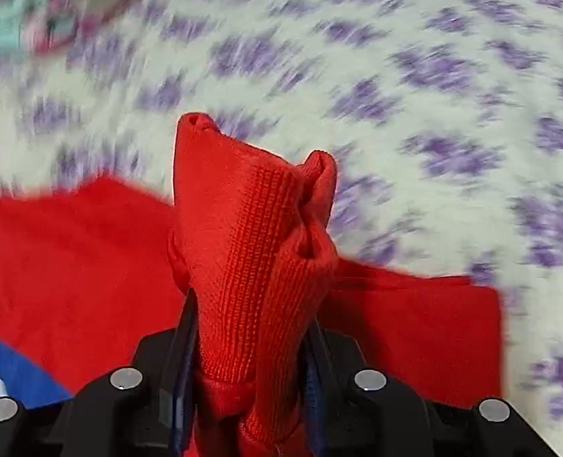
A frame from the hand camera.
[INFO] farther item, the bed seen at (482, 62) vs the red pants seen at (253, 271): The bed.
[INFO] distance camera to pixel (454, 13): 36 cm.
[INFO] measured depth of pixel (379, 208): 24 cm.
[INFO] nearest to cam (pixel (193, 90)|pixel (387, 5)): Pixel (193, 90).
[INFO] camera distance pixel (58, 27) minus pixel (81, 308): 14 cm.
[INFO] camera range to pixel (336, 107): 29 cm.
